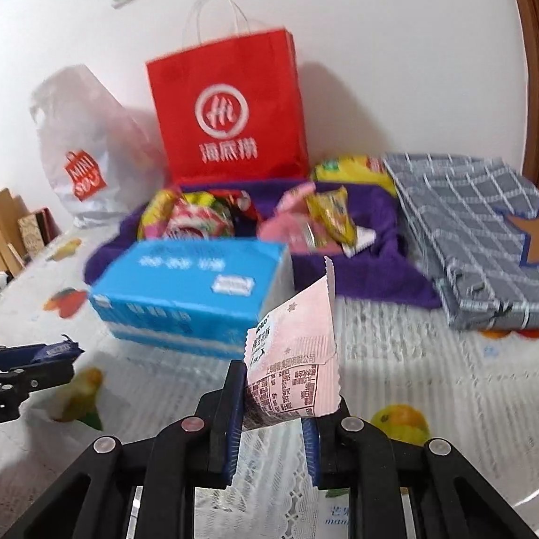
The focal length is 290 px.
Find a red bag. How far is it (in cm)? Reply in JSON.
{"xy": [228, 104], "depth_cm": 35.1}
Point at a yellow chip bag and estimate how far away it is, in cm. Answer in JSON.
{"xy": [327, 207], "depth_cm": 27.3}
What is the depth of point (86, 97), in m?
0.32
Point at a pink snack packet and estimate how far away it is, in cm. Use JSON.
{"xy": [291, 349], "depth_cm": 8.7}
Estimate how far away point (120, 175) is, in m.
0.42
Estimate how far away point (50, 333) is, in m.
0.26
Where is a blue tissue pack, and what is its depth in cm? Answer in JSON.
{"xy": [181, 294], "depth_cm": 18.8}
